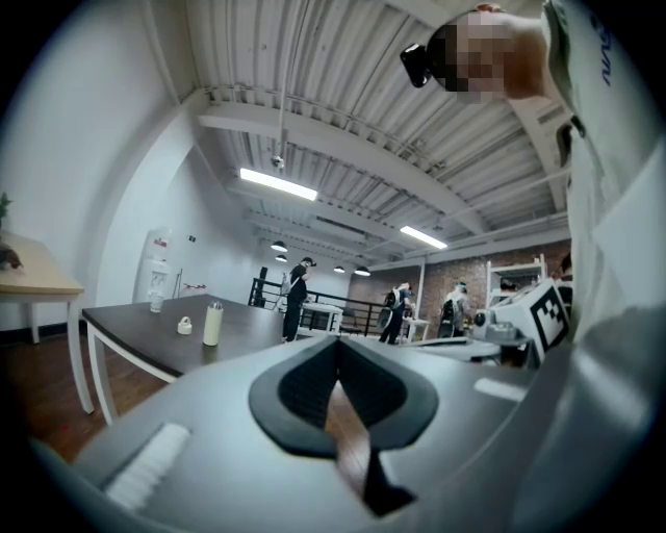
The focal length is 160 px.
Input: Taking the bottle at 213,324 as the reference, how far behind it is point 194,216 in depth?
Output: 165 centimetres
